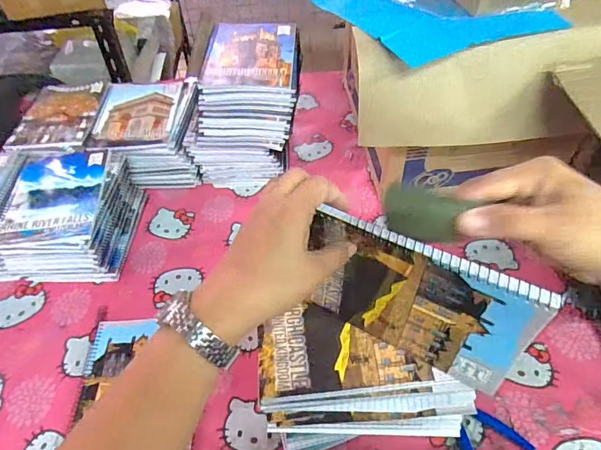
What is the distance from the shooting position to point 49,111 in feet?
2.755

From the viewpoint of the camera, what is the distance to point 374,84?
0.597 meters

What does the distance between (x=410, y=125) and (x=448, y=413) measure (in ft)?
1.250

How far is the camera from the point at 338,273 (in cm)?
40.4

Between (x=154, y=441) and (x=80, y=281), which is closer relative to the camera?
(x=154, y=441)

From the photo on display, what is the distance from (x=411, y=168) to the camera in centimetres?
75.2

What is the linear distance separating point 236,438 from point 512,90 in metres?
0.596

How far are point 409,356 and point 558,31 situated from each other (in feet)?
1.575

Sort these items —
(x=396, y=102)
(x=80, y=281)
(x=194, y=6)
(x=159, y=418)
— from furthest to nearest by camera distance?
(x=194, y=6), (x=80, y=281), (x=396, y=102), (x=159, y=418)

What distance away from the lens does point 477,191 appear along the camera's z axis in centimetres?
30.1

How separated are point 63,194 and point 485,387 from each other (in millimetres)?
663

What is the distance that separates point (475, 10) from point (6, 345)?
0.841 meters

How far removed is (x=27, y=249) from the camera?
65.8 centimetres

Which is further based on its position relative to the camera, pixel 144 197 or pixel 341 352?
pixel 144 197

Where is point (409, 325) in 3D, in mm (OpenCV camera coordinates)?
(96, 89, 388)

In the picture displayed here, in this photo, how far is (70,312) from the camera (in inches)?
27.50

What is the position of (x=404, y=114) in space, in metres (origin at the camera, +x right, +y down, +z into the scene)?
(0.146, -0.156, 0.617)

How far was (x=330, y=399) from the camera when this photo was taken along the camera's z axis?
1.324 feet

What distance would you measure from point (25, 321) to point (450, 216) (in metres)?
0.685

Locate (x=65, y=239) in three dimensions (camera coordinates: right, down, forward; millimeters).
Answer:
(-346, 21, 647)

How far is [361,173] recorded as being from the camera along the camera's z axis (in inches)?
33.95

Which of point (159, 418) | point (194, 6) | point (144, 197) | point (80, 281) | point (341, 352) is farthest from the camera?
point (194, 6)

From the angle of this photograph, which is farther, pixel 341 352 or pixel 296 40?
pixel 296 40
